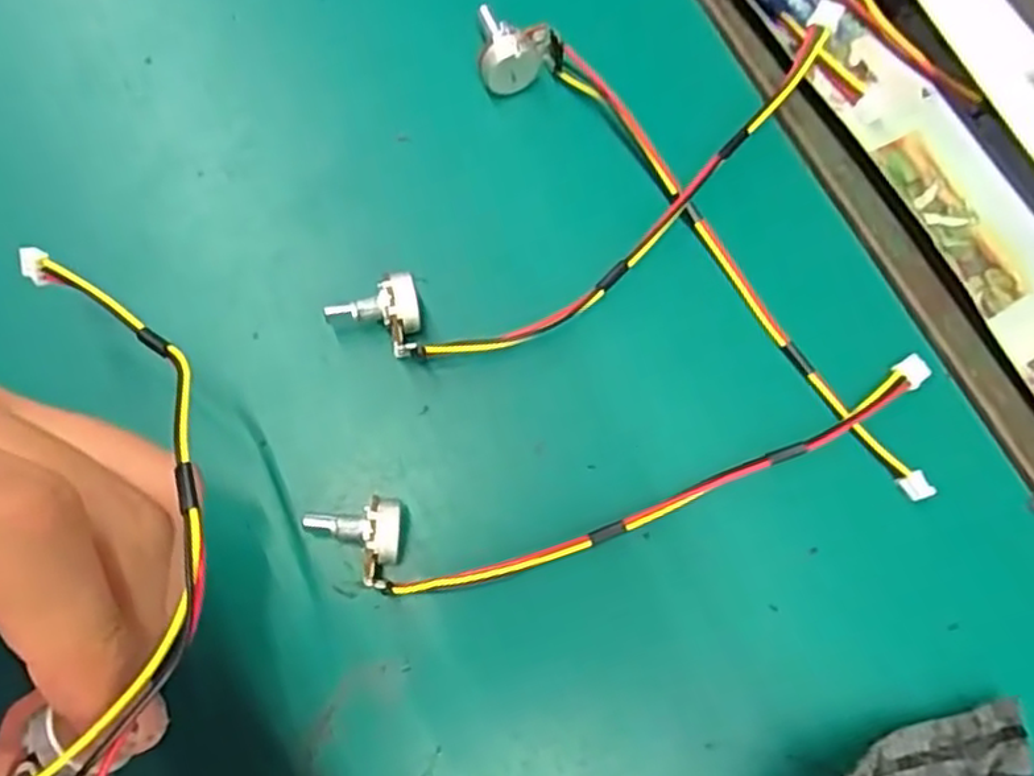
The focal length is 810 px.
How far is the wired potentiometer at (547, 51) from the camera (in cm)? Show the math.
Endpoints: (481, 35), (937, 491)
Real span ≈ 17.6 cm
Apparent span = √((937 - 481)² + (491 - 35)²) = 645 px
Distance = focal length · real span / apparent span = 810 · 17.6 / 645 = 22.1 cm
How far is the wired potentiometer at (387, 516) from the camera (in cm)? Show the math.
Endpoints: (314, 533), (932, 370)
Real span ≈ 16.1 cm
Apparent span = √((932 - 314)² + (533 - 370)²) = 639 px
Distance = focal length · real span / apparent span = 810 · 16.1 / 639 = 20.4 cm
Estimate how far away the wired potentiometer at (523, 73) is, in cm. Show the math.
Endpoints: (327, 318), (840, 7)
Real span ≈ 16.2 cm
Apparent span = √((840 - 327)² + (318 - 7)²) = 600 px
Distance = focal length · real span / apparent span = 810 · 16.2 / 600 = 21.9 cm
